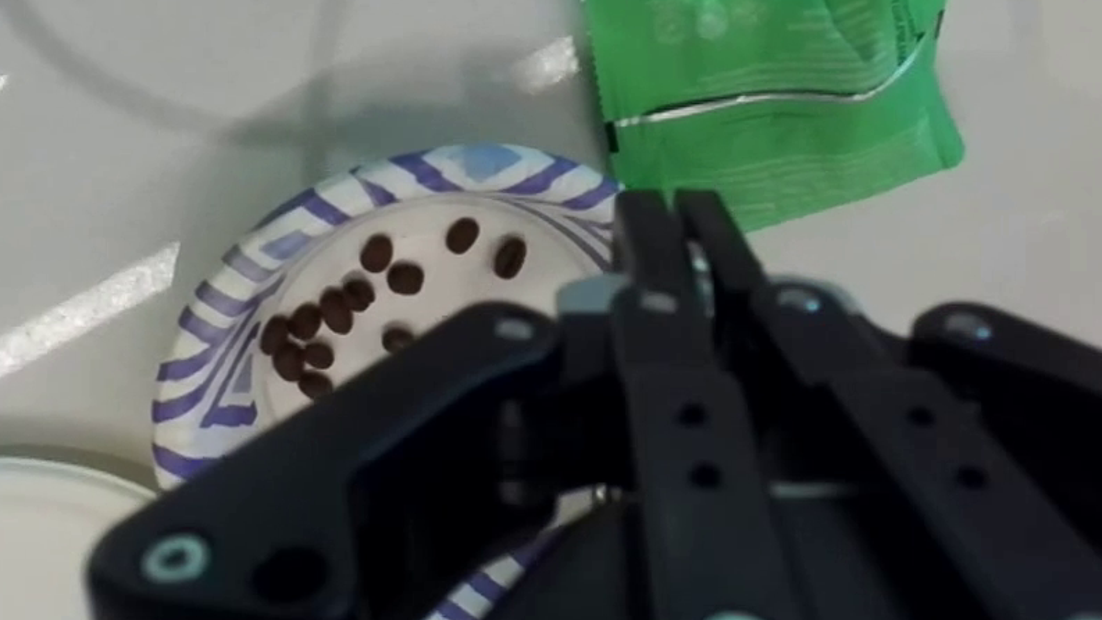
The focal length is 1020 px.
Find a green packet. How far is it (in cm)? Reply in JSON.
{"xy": [763, 46], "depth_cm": 25.8}
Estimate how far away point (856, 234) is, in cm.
30.8
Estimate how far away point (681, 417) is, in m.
0.097
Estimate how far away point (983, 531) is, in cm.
8.0
